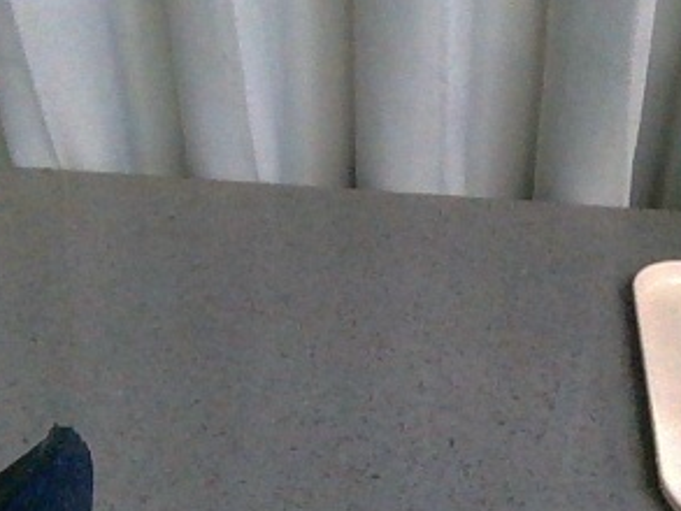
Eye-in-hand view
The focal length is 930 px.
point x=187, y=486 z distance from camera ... 42 cm
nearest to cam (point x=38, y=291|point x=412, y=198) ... point x=38, y=291
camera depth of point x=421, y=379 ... 49 cm
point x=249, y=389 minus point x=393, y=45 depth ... -14 cm
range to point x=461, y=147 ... 68 cm
